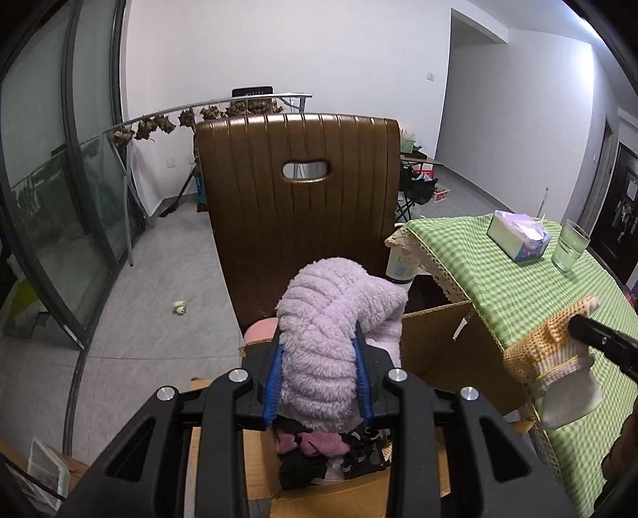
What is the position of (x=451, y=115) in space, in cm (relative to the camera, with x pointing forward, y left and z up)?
(290.2, -215.0, 244.0)

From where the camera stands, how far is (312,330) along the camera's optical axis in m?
0.10

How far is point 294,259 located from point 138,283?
1.34m

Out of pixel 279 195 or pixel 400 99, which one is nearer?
pixel 279 195

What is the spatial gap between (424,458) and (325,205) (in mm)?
457

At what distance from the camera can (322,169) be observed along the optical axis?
0.46 m

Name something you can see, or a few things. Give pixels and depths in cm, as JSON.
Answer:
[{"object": "fluffy lilac sock", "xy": [319, 326], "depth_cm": 9.7}]

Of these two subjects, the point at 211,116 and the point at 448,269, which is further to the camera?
the point at 211,116

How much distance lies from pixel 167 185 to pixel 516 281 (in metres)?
2.63

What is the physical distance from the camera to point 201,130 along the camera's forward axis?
13.33 inches

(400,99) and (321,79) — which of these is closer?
(321,79)

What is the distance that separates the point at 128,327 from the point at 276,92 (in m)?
2.04

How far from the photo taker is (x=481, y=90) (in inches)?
84.96

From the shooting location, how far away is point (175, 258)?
4.874ft

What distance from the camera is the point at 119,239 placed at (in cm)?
141.7

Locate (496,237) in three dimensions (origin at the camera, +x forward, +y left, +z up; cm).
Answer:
(39.9, -36.6, 6.3)

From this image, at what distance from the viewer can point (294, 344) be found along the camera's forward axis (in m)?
0.09

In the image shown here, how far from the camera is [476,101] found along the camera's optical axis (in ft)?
7.65
